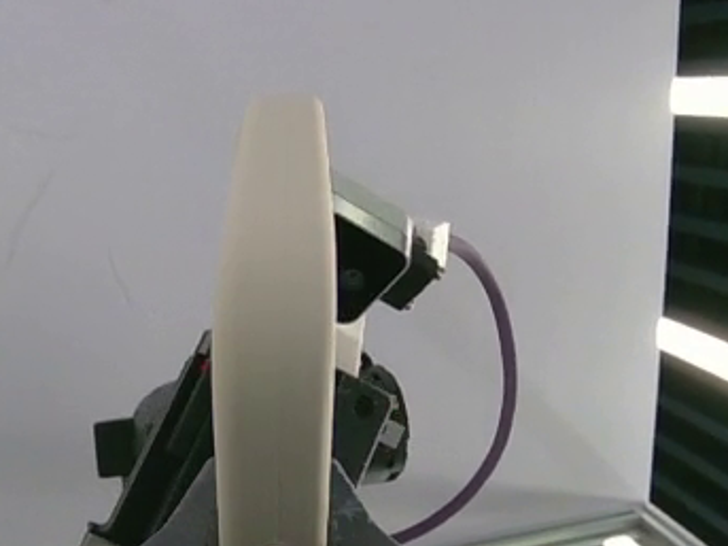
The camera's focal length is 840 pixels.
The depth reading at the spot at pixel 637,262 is 100.2 cm.
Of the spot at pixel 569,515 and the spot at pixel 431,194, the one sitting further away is the spot at pixel 569,515.
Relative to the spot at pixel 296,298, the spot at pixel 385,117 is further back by 78.7 cm.
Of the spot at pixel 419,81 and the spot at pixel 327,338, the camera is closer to the spot at pixel 327,338.
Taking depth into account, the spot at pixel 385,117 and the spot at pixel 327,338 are 80.2 cm apart.
